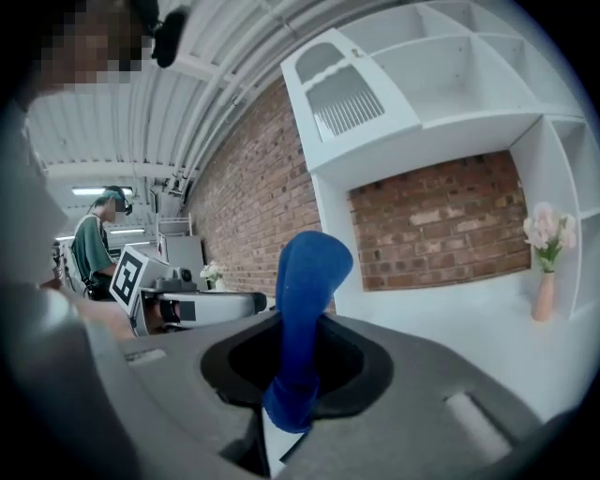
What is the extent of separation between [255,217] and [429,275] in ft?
3.651

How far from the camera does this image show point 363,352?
0.050 meters

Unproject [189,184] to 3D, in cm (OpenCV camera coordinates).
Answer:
(-221.7, -110.7, 228.7)

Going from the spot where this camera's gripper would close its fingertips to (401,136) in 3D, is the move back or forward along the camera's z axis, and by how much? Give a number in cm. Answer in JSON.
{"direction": "forward", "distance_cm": 12.7}

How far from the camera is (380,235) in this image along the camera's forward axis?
55.2 centimetres

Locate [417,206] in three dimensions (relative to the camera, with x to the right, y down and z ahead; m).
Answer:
(0.452, -0.128, 0.450)

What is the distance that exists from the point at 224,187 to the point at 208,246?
2.991 ft

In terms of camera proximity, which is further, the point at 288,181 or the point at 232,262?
the point at 232,262

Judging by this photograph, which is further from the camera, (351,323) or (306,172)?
(306,172)

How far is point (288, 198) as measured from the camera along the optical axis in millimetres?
849

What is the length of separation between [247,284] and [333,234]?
1089mm

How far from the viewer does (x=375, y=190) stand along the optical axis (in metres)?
0.546

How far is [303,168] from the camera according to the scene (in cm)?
76.5

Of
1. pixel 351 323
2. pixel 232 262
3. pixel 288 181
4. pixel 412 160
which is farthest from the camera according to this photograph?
pixel 232 262

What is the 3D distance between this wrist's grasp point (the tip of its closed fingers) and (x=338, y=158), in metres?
0.350

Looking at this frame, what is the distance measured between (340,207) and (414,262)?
37.3 centimetres

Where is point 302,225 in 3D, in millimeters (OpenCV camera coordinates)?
(7, -81, 800)

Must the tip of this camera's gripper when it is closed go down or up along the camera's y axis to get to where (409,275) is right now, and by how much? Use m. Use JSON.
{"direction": "down", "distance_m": 0.091}

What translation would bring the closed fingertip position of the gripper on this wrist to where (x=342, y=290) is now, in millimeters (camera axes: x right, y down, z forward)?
(124, 90, 272)

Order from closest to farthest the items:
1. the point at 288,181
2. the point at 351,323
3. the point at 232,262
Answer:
the point at 351,323
the point at 288,181
the point at 232,262

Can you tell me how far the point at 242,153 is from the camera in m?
1.148

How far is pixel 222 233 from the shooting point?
1.461 meters

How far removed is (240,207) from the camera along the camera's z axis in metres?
1.195

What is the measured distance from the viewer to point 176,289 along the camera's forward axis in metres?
0.135

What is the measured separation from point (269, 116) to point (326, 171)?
1.009m

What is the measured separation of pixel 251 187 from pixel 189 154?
159.9 cm

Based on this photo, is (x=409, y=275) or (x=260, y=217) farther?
(x=260, y=217)
